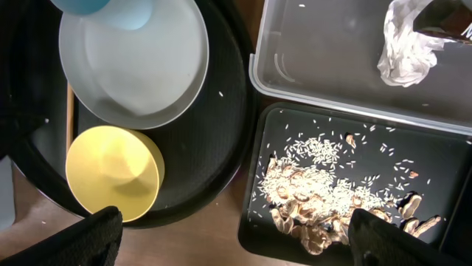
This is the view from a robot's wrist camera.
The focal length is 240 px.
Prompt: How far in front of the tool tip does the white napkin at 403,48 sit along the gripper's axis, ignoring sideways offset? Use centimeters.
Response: 16.9 centimeters

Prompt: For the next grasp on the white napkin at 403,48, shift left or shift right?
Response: right

